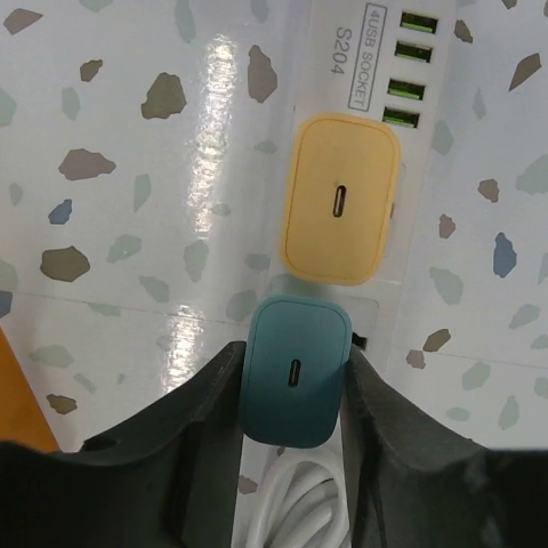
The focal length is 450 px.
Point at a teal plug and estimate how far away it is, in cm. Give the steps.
Location: (299, 341)
Edges: (282, 446), (306, 297)
Size in pixels = sqrt((306 - 282)**2 + (446 - 297)**2) = 151 px
Physical size ~ 4.2 cm
Depth = focal length * physical size / size in pixels = 450 * 4.2 / 151 = 12.5 cm
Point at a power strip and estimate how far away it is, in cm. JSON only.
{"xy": [375, 56], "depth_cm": 14.9}
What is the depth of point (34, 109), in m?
0.168
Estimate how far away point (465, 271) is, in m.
0.197
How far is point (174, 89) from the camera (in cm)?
17.2
